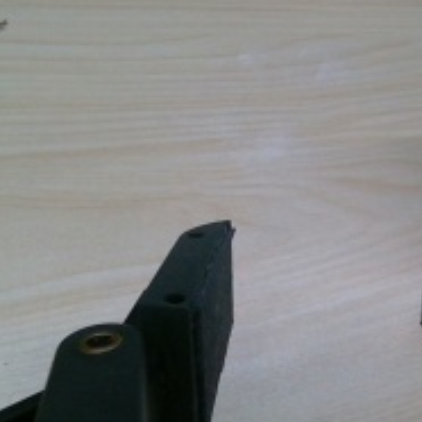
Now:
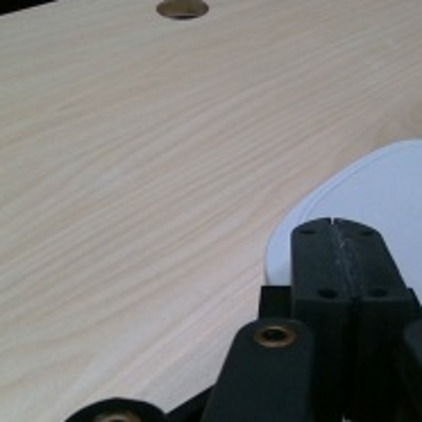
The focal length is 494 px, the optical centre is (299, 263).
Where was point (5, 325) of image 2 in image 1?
[395, 139]
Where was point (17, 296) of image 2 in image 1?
[402, 121]
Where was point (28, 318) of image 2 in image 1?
[415, 142]
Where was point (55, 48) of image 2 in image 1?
out of view
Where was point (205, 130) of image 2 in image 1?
out of view
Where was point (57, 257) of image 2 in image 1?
out of view
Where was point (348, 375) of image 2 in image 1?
on the gripper
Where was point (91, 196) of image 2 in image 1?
out of view
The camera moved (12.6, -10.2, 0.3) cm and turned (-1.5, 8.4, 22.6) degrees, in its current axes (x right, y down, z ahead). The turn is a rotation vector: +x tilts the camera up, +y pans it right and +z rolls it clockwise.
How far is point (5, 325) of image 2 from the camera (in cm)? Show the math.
In image 1: (395, 139)
Lens distortion: small
Corrected for the turn = (395, 139) rotated by (1.5, -8.4, -22.6) degrees = (267, 113)
Shift in x = 267 - 5 = 262 px
Pixels from centre = 267 - 299 = -32 px
Depth = (focal length · move right - pixels from centre · move ahead) / shift = (494 · 12.6 - (-32) · 0.3) / 262 = (6224.4 - (-9.6)) / 262 = 6234 / 262 = 23.8 cm
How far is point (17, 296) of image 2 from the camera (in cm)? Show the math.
In image 1: (402, 121)
Lens distortion: small
Corrected for the turn = (402, 121) rotated by (1.5, -8.4, -22.6) degrees = (266, 94)
Shift in x = 266 - 17 = 249 px
Pixels from centre = 266 - 299 = -33 px
Depth = (focal length · move right - pixels from centre · move ahead) / shift = (494 · 12.6 - (-33) · 0.3) / 249 = (6224.4 - (-9.9)) / 249 = 6234.3 / 249 = 25.0 cm
